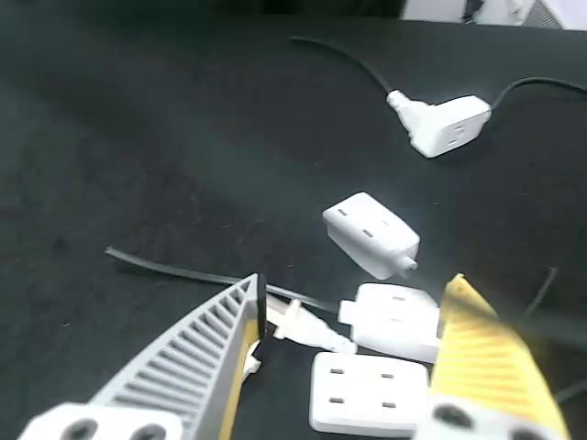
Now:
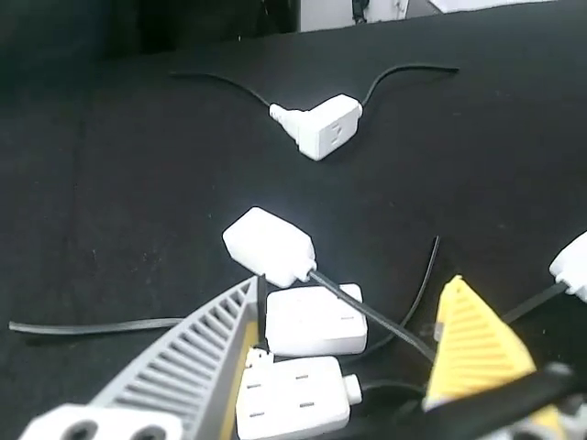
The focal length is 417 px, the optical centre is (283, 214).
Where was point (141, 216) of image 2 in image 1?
[242, 175]
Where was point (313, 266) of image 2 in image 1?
[412, 265]
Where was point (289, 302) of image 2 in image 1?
[383, 297]
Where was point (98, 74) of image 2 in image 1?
[220, 27]
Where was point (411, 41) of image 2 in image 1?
[550, 54]
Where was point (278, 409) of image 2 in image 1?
[358, 401]
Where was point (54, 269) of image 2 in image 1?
[153, 206]
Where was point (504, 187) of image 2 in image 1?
out of view
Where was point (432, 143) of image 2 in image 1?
[558, 167]
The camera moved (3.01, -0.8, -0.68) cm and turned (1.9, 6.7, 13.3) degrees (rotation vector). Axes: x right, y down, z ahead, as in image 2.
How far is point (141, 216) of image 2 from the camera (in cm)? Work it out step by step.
In image 1: (242, 175)
Lens distortion: small
With the camera's turn undone = (242, 175) rotated by (-1.9, -6.7, -13.3) degrees = (186, 205)
Shift in x = 186 - 141 = 45 px
Pixels from centre = 186 - 283 = -97 px
Depth = (focal length * move right - pixels from centre * move ahead) / shift = (417 * 3.01 - (-97) * (-0.68)) / 45 = (1255.17 - 65.96) / 45 = 1189.21 / 45 = 26.4 cm
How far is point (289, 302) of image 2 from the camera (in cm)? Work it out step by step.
In image 1: (383, 297)
Lens distortion: small
With the camera's turn undone = (383, 297) rotated by (-1.9, -6.7, -13.3) degrees = (351, 290)
Shift in x = 351 - 289 = 62 px
Pixels from centre = 351 - 283 = 68 px
Depth = (focal length * move right - pixels from centre * move ahead) / shift = (417 * 3.01 - 68 * (-0.68)) / 62 = (1255.17 - (-46.24)) / 62 = 1301.41 / 62 = 21.0 cm
